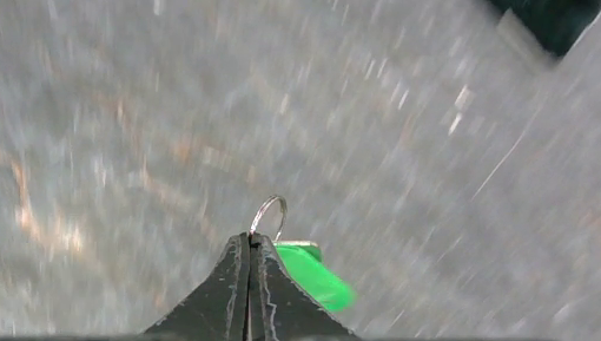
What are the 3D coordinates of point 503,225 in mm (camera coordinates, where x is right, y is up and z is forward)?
(136, -38, 355)

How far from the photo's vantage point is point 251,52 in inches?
13.34

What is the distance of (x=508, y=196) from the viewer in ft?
1.203

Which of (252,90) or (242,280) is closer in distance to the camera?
(242,280)

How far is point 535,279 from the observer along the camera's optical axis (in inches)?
13.70

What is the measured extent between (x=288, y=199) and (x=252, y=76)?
8.6 cm

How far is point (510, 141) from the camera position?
388mm

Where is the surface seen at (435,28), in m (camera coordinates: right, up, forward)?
(0.103, 0.109, 0.406)

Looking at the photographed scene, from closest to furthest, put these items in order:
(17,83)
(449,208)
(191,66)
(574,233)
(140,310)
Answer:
1. (140,310)
2. (17,83)
3. (191,66)
4. (449,208)
5. (574,233)

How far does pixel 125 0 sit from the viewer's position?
0.321m

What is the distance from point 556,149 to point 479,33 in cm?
10.8

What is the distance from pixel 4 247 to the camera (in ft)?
0.792

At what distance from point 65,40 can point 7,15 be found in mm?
36

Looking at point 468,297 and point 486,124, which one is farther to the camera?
point 486,124

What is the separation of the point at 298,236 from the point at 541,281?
0.561 ft

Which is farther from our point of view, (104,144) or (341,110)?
(341,110)

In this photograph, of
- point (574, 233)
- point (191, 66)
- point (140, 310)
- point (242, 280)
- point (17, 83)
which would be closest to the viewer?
point (242, 280)

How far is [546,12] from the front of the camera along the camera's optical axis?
43.0cm

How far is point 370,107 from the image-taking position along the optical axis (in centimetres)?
35.5

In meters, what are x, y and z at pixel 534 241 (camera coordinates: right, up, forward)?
(0.158, -0.048, 0.360)

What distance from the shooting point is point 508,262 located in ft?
1.132

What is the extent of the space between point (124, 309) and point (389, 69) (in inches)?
9.59

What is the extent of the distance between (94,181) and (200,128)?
0.070 metres
